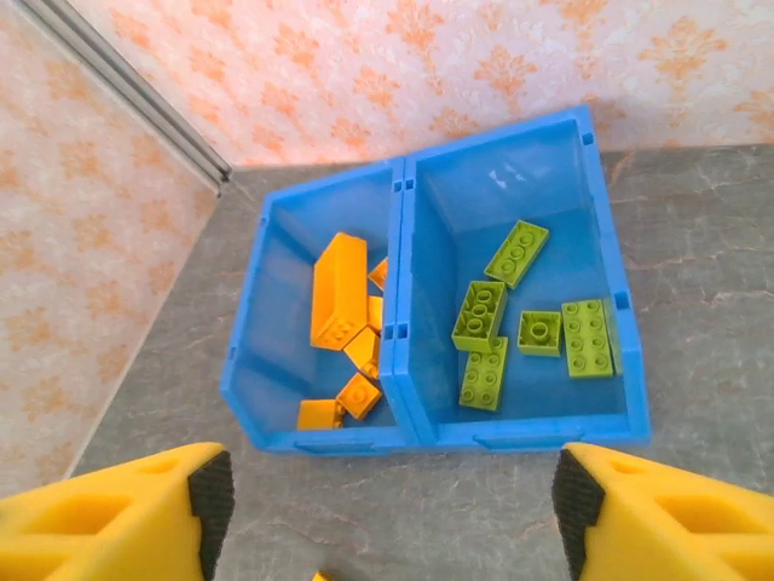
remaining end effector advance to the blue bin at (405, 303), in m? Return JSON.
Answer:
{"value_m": 0.234}
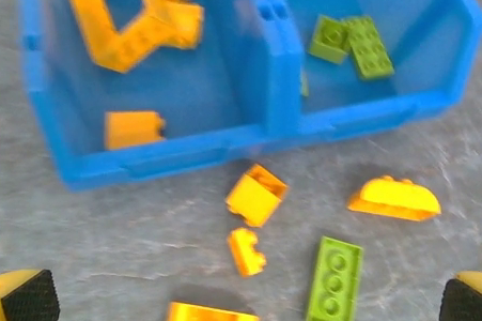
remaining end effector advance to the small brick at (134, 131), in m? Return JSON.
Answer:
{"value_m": 0.223}
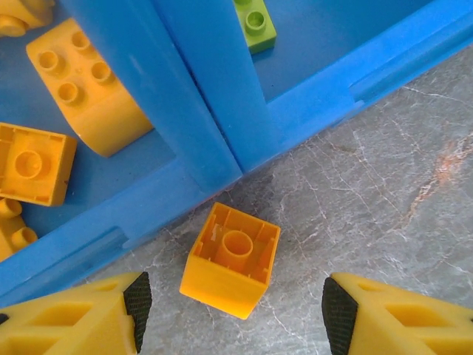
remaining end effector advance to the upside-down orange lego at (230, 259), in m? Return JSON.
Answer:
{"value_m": 0.020}
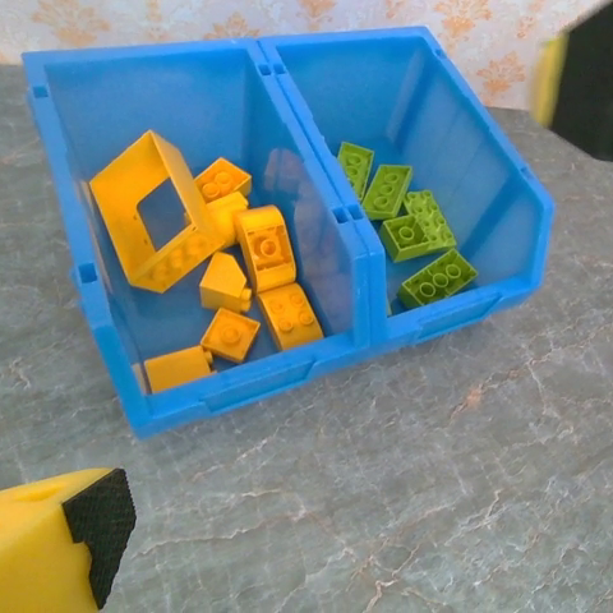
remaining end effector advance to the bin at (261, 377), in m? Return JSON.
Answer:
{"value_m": 0.188}
